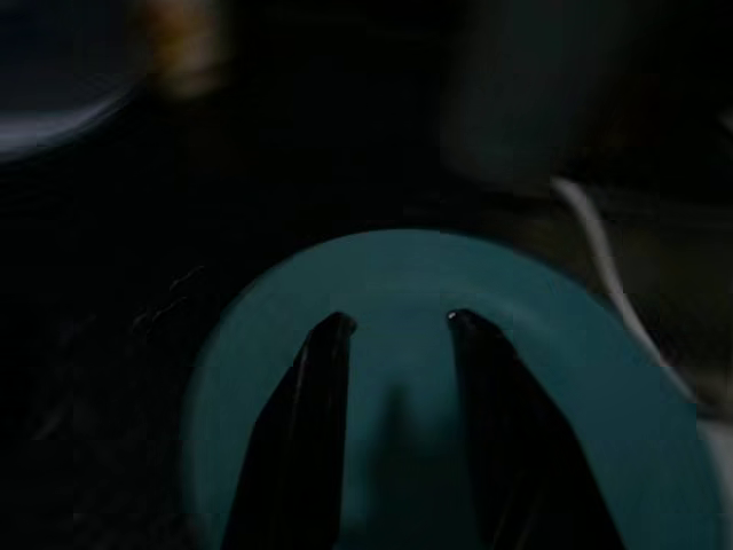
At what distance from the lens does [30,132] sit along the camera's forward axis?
282 millimetres

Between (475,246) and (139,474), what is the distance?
7.44 inches

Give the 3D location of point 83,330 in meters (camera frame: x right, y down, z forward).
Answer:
(-0.134, 0.028, 0.214)

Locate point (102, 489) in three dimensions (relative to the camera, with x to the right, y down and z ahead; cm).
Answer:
(-9.9, 8.1, 16.9)

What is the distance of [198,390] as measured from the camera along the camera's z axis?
0.183 metres

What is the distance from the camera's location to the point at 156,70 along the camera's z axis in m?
0.343

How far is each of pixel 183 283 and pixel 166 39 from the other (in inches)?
8.10

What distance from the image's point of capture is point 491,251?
0.254 metres

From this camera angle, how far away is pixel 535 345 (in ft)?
0.740

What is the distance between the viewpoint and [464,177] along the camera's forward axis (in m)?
0.352

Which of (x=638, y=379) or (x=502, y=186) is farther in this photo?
(x=502, y=186)

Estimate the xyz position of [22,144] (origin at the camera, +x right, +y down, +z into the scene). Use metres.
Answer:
(-0.213, -0.076, 0.281)

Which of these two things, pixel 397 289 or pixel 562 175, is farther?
pixel 562 175

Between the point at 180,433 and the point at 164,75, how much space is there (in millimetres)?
281

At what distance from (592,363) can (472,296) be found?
65 millimetres

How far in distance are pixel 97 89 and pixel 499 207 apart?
0.287m

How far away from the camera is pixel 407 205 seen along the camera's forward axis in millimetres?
314

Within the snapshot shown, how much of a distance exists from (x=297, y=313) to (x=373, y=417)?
6.1 centimetres

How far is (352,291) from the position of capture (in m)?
0.234

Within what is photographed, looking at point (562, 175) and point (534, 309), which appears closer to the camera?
point (534, 309)

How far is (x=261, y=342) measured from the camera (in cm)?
20.5
